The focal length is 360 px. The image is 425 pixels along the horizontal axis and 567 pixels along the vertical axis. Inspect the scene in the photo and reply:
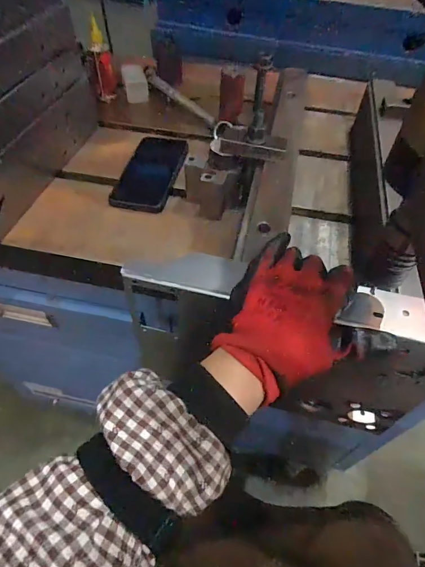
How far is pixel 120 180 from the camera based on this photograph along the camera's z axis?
1.774 feet

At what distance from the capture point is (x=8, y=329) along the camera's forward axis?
2.844ft

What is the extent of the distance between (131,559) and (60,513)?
0.157ft

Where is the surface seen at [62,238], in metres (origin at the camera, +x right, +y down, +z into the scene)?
(-0.198, -0.060, 0.477)

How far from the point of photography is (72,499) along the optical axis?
203mm

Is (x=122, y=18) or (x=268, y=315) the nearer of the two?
(x=268, y=315)

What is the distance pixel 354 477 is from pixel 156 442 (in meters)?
1.00

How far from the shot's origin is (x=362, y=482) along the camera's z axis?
100.4cm

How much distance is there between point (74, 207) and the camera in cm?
50.6

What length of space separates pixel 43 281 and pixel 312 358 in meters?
0.43

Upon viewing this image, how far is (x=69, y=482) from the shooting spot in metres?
0.21

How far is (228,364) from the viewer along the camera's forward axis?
0.26 metres

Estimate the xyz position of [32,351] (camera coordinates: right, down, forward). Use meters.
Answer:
(-0.458, 0.174, 0.921)

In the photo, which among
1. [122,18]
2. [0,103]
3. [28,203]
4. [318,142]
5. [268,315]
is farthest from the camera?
[122,18]

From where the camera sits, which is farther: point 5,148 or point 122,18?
point 122,18

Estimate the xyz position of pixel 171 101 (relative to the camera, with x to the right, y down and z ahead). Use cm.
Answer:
(-7.8, -34.8, 69.2)

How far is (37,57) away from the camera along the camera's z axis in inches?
17.77

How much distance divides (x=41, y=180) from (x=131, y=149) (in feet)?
0.50

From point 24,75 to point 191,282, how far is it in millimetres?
342

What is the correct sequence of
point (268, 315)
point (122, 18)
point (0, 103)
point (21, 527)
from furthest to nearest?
point (122, 18) > point (0, 103) > point (268, 315) > point (21, 527)

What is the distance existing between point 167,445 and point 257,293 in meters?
0.13

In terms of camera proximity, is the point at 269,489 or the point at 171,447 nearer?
the point at 171,447

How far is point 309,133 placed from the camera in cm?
63.7
